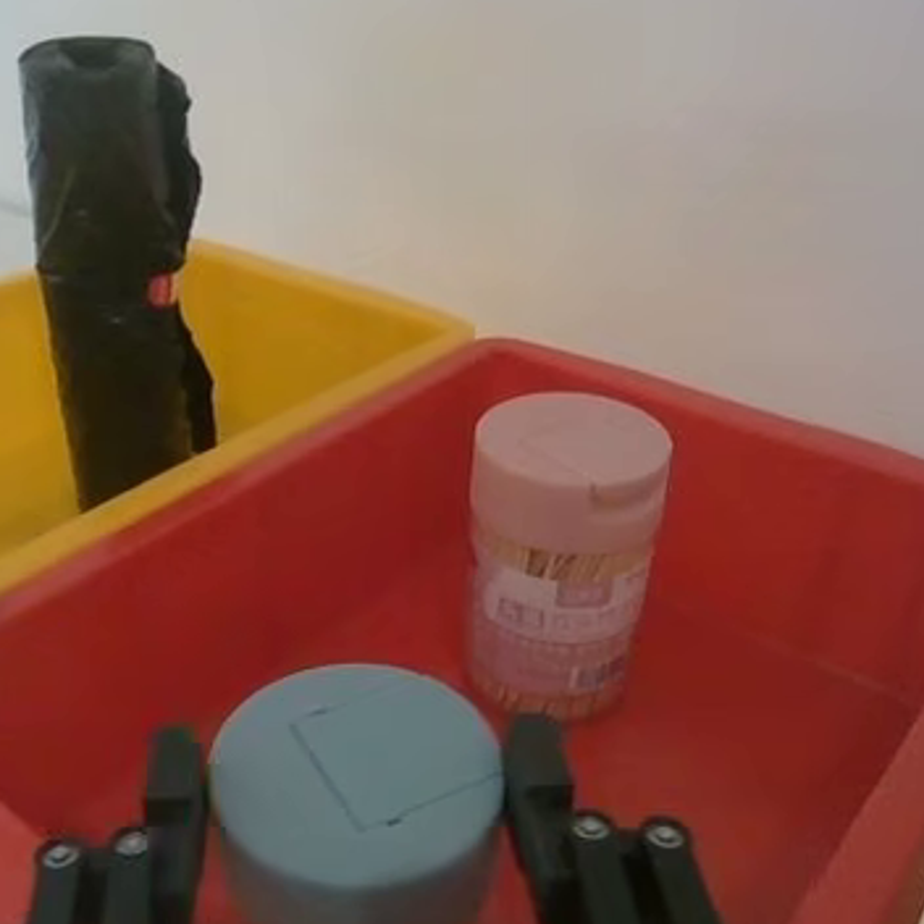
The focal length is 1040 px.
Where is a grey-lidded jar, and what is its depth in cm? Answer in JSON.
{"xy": [353, 794], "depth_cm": 16.1}
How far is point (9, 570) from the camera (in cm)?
24.0
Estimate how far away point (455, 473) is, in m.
0.345
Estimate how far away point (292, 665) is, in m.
0.311
